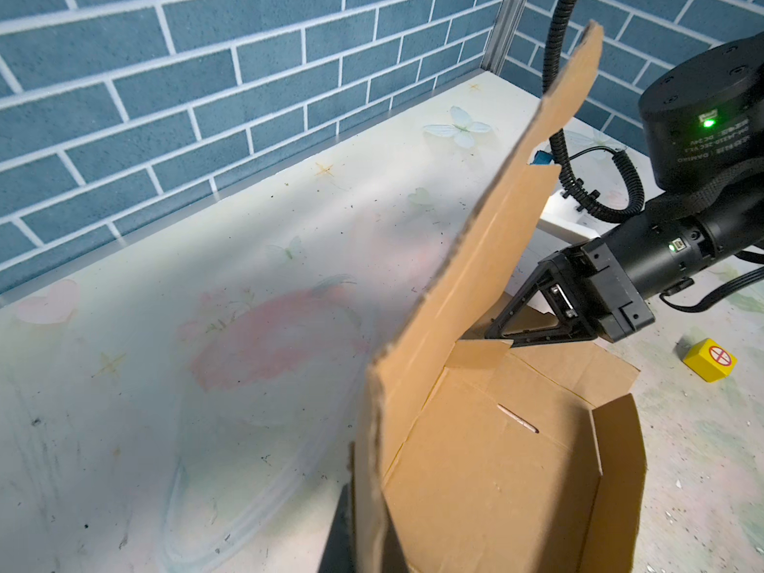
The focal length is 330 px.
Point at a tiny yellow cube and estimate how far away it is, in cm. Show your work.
Location: (708, 360)
Endpoints: (699, 375), (721, 346)
Size in pixels = sqrt((721 - 699)**2 + (375 - 346)**2) = 36 px
True size ~ 3.6 cm
Depth = focal length * true size / size in pixels = 330 * 3.6 / 36 = 33.0 cm
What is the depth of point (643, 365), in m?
0.342
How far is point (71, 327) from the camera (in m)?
0.310
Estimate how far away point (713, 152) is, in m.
0.191
